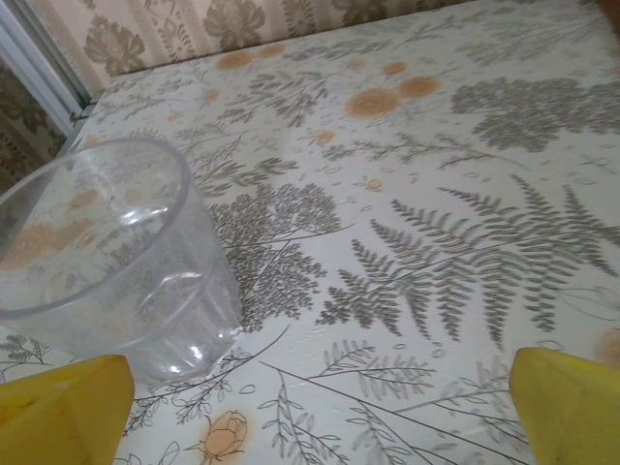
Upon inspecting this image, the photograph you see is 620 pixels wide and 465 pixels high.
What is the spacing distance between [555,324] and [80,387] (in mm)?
178

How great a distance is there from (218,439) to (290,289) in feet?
0.254

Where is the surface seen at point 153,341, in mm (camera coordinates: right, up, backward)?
(-63, -42, -147)

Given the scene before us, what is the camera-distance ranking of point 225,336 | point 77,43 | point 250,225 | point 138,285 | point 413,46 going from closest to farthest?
point 138,285 → point 225,336 → point 250,225 → point 413,46 → point 77,43

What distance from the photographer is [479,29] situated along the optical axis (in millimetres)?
346

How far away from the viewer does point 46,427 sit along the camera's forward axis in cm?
6.9

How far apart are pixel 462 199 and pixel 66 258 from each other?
20.4cm

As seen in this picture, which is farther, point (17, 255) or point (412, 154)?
point (412, 154)

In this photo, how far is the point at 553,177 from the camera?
218 mm

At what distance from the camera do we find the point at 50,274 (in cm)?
14.9

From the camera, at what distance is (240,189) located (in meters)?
0.263

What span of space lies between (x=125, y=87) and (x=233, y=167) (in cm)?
22.3

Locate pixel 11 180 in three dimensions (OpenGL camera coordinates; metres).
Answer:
(-0.301, 0.052, -0.372)

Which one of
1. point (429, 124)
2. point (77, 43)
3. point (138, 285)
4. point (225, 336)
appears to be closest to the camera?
point (138, 285)

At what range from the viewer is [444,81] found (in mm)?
302

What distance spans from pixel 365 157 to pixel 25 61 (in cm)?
39.1

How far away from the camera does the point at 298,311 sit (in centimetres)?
19.3

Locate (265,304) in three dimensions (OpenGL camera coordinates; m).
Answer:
(-0.025, -0.038, -0.199)

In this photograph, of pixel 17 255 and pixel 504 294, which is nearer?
pixel 17 255

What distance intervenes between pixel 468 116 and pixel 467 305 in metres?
0.153

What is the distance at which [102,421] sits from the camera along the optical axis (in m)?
0.086

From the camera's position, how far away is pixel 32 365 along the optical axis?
0.665ft

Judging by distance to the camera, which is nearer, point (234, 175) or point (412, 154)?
point (412, 154)
